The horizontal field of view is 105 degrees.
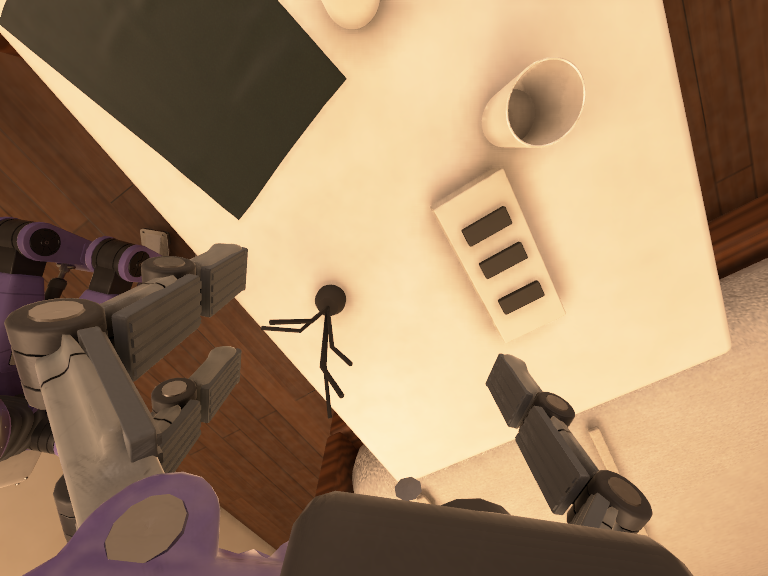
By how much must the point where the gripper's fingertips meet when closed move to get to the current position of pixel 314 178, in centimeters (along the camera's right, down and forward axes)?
(-8.2, -16.7, 22.3)

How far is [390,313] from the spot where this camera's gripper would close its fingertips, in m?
0.295

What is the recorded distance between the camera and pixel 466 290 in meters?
0.432

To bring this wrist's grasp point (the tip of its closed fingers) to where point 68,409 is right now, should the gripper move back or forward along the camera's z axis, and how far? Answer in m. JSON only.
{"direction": "back", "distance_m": 0.100}

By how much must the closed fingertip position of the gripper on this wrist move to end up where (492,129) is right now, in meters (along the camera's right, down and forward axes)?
(0.122, -0.198, 0.166)

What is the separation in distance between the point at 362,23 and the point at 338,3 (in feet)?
0.182

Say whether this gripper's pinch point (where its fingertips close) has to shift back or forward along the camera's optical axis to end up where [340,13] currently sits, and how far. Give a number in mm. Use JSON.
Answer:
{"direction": "forward", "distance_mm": 128}

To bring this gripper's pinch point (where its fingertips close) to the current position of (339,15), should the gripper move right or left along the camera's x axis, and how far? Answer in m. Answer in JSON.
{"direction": "left", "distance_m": 0.037}

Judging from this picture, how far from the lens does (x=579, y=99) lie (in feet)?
0.880

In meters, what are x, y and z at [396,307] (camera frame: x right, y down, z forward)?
(0.019, 0.029, 0.442)

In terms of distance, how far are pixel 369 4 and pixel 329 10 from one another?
4.1 centimetres

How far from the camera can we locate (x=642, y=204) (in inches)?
15.17

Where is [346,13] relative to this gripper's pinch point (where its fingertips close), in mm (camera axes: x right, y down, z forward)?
(-29, -286, 126)

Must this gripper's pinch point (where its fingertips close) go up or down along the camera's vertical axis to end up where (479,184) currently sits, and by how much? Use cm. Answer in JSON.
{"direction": "up", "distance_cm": 14.8}

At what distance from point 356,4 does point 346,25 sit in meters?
0.050

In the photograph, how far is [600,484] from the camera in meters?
0.091

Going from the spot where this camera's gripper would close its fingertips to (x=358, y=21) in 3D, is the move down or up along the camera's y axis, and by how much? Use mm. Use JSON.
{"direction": "up", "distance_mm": 296}

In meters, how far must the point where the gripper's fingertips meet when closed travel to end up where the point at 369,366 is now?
0.346

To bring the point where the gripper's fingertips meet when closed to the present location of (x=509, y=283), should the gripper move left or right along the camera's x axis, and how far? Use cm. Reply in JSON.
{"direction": "right", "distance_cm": 17.0}

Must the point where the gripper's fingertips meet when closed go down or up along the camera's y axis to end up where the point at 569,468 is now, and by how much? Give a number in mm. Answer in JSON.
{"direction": "down", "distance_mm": 30}
